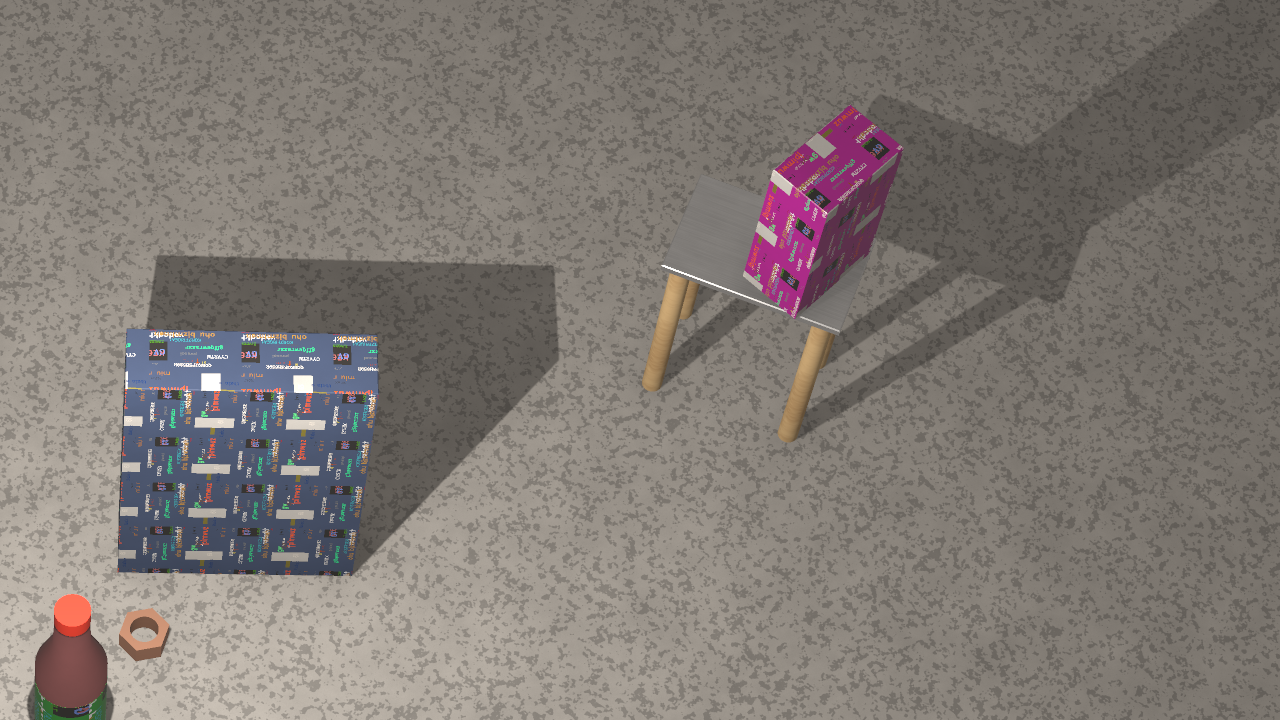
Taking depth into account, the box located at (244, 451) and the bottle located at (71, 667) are 0.23 m apart.
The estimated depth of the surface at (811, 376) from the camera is 3.49 m.
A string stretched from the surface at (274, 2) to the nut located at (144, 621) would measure 0.70 m.
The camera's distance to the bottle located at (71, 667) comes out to 3.18 m.
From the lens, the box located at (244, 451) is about 3.26 m away.
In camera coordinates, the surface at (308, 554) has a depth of 3.41 m.
